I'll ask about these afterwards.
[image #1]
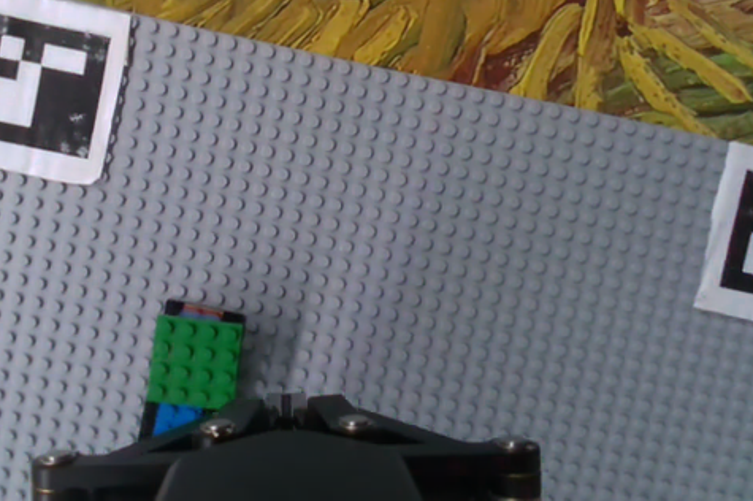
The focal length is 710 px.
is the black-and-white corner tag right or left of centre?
Left

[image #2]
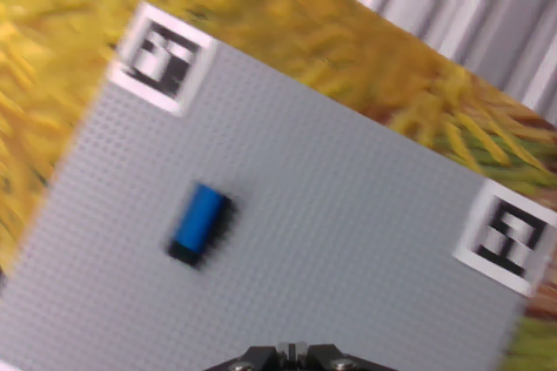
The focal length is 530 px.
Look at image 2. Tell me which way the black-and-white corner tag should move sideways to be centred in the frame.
Left

